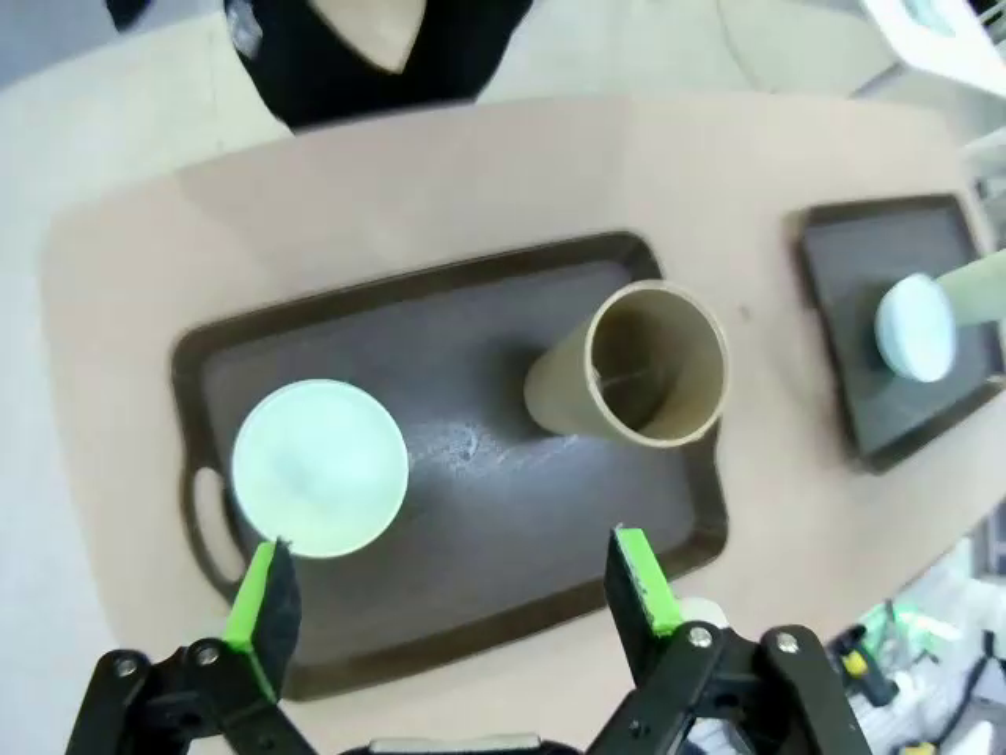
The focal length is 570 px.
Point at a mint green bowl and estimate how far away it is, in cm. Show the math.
Location: (319, 460)
Edge pixels: (257, 405), (383, 531)
Size in the image = √((383 − 257)² + (531 − 405)²) = 178 px
Real size ≈ 11.7 cm
Distance from the camera = focal length × real size / size in the image = 570 × 11.7 / 178 = 37.5 cm
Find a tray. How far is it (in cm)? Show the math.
Location: (491, 557)
Edge pixels: (396, 278), (495, 644)
Size in the image = √((495 − 396)² + (644 − 278)²) = 379 px
Real size ≈ 28.5 cm
Distance from the camera = focal length × real size / size in the image = 570 × 28.5 / 379 = 42.9 cm
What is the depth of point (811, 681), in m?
0.082
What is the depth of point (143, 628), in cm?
36.8
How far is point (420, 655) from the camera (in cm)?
39.3
